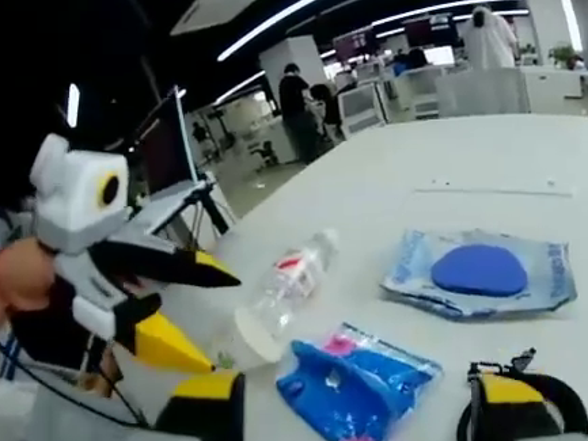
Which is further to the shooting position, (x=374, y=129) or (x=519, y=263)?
(x=374, y=129)

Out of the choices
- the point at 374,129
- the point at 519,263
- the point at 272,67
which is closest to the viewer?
the point at 519,263

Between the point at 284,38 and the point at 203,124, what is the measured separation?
2374mm

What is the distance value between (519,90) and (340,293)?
3.988 ft

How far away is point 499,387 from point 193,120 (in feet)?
20.398

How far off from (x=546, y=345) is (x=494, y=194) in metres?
0.296

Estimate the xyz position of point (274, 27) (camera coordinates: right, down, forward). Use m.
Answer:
(-0.591, -3.868, 4.773)

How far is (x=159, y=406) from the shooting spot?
30.0 centimetres

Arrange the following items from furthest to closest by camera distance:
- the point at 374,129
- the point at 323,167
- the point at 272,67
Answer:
1. the point at 272,67
2. the point at 374,129
3. the point at 323,167

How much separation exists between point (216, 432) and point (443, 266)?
0.296 metres

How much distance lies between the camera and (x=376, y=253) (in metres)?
0.387

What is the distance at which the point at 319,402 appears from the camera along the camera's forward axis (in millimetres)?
215

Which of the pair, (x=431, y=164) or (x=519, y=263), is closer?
(x=519, y=263)

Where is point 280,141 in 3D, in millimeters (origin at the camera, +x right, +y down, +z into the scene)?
(-249, -1263, 4470)

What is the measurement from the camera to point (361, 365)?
23.4cm

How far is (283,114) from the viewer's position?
3.706 metres

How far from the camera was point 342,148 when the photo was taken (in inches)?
39.17

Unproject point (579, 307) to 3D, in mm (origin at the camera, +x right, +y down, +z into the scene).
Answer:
(270, 77, 160)

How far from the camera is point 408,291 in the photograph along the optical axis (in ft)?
0.924

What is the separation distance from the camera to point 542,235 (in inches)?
10.29

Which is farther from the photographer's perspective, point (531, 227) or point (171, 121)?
point (171, 121)

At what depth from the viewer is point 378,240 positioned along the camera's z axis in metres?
0.412

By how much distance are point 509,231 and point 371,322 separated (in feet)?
0.739
